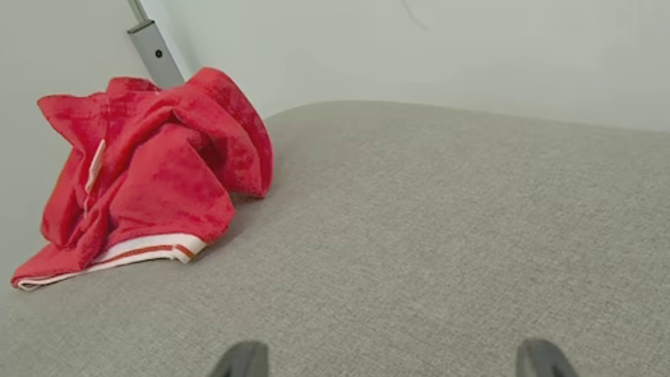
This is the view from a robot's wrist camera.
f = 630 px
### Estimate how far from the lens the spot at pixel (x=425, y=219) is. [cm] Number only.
32.6

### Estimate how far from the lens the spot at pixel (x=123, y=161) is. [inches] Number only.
16.4

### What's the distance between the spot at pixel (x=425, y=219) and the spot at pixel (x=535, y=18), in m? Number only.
0.293

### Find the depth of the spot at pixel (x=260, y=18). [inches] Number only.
33.2

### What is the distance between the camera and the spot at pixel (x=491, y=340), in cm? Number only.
23.1

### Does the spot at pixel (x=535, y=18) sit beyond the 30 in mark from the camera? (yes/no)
No

